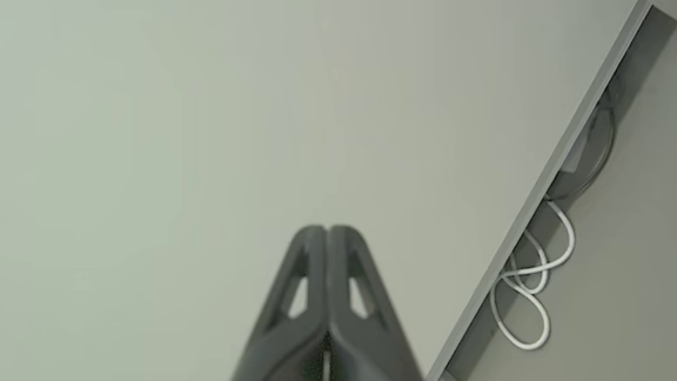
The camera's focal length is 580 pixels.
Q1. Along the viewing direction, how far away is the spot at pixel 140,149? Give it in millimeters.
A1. 665 mm.

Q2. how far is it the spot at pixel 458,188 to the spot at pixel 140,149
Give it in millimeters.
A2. 394 mm.

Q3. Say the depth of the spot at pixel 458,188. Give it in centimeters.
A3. 74.0 cm.

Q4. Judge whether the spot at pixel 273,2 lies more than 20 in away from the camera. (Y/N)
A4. Y.

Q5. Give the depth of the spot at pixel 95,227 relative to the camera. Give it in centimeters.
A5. 69.6 cm.

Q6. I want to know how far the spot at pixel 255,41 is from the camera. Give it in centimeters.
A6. 63.4 cm.

